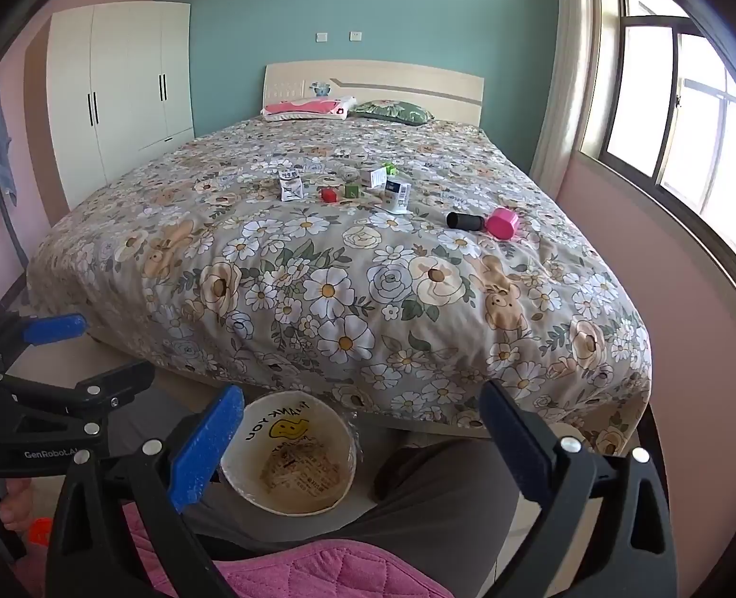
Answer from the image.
Q: For the log: distance between the point at column 596, row 179 and the point at column 532, row 119?
[A] 23.1 inches [B] 36.8 inches [C] 9.1 inches [D] 14.5 inches
A: B
Q: Estimate depth: the point at column 532, row 119.
[A] 166.2 inches [B] 108.5 inches [C] 254.7 inches [D] 70.8 inches
A: D
Q: Tell me the distance between the camera and the point at column 186, row 373.
[A] 45.5 inches [B] 22.8 inches
A: B
Q: Estimate the camera's range to the point at column 523, row 454.
[A] 3.0 inches [B] 1.9 inches
A: A
